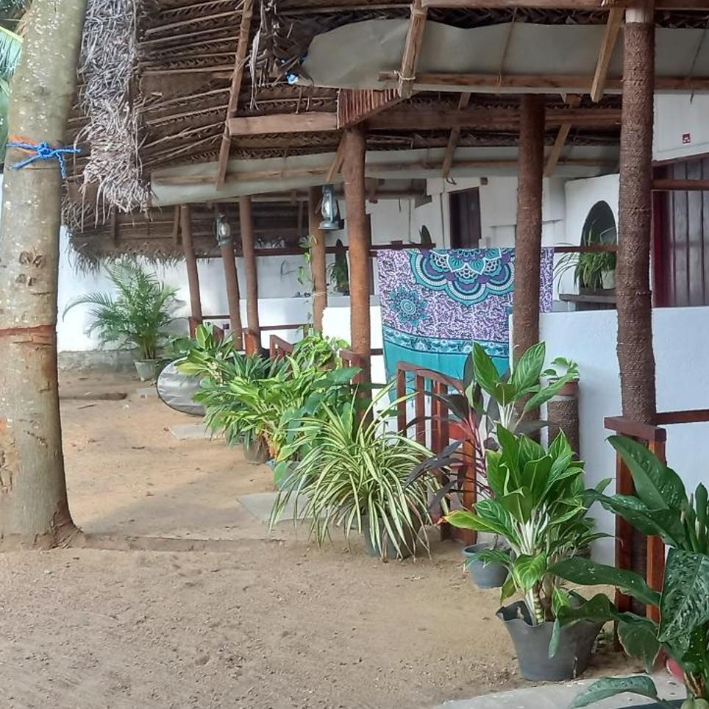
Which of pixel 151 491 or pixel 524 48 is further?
pixel 151 491

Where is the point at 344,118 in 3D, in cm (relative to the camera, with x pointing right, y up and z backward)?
(-5, 151, -792)

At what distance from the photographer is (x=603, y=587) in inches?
211

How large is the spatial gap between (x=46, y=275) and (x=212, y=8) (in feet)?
6.63

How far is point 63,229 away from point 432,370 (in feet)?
40.7

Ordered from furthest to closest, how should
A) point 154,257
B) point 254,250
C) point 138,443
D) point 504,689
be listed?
point 154,257 → point 254,250 → point 138,443 → point 504,689

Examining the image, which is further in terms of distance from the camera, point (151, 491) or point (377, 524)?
point (151, 491)

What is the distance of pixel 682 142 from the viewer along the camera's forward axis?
312 inches

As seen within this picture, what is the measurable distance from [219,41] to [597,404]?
144 inches

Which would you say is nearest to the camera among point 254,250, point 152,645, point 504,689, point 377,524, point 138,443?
point 504,689

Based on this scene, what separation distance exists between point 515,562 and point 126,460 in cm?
631

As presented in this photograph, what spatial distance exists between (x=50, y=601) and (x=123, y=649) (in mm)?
920

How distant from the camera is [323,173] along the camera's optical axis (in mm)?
10153

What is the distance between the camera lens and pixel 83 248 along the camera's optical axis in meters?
16.7

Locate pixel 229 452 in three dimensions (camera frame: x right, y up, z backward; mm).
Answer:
(-1042, -832, -10346)

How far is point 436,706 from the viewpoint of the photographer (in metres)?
4.00

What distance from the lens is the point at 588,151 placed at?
877 cm

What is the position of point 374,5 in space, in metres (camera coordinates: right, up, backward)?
(0.10, 1.53, -5.42)

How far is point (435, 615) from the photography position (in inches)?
199

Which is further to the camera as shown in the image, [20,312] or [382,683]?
[20,312]

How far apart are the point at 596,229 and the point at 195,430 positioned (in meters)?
4.43

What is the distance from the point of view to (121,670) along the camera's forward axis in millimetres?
4619

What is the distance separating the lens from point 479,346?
17.5ft
